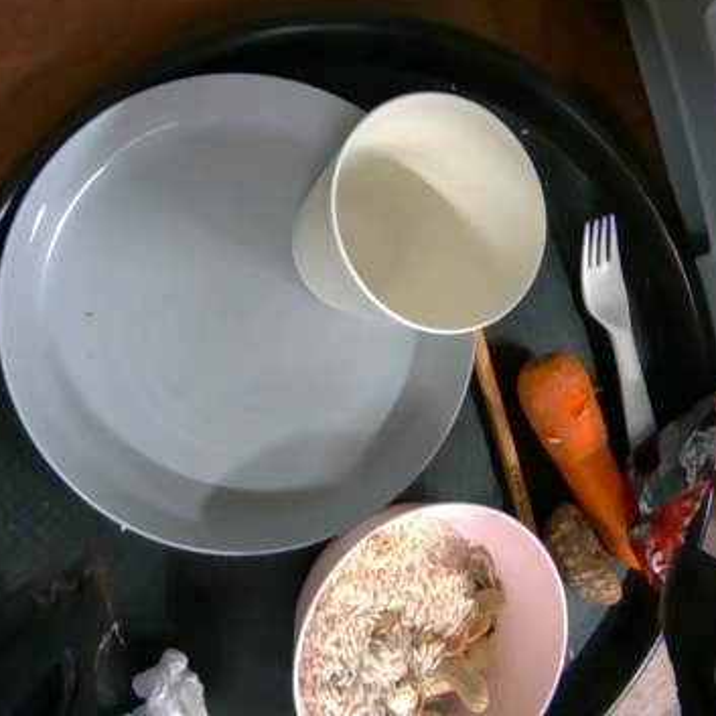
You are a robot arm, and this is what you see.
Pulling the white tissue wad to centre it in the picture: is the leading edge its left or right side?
right
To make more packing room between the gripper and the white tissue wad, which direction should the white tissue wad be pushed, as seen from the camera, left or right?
left
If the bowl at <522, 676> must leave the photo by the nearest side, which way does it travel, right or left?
right
